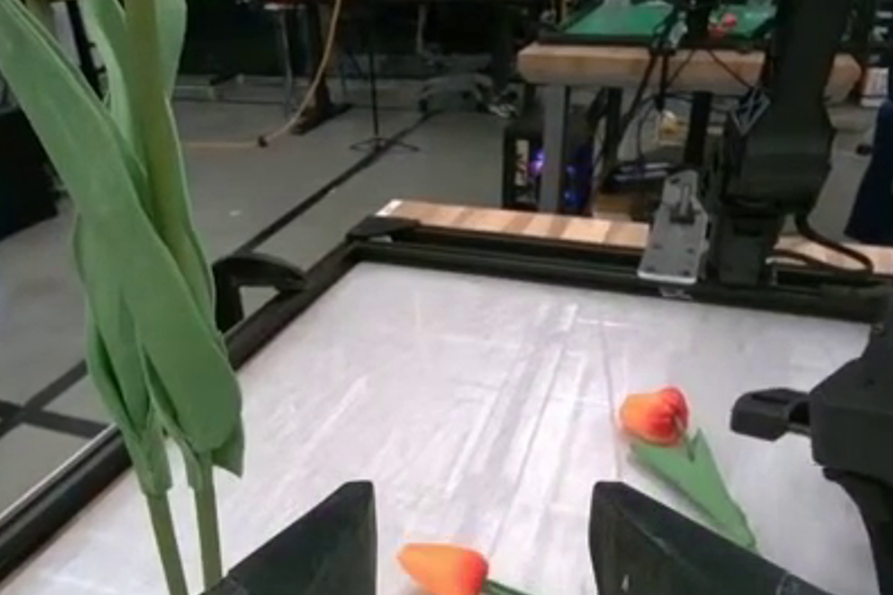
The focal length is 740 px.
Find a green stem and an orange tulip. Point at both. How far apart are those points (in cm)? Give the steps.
Green stem: at (206, 535), depth: about 16.2 cm
Orange tulip: at (446, 566), depth: about 36.5 cm
Offset in the image plane: about 8.3 cm
Depth offset = 36.5 - 16.2 = 20.3 cm
Total distance = sqrt(offset in the image plane^2 + depth offset^2) = sqrt(8.3^2 + 20.3^2) = 21.9 cm
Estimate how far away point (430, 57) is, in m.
4.682
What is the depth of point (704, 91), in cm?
182.0
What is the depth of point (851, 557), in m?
0.392
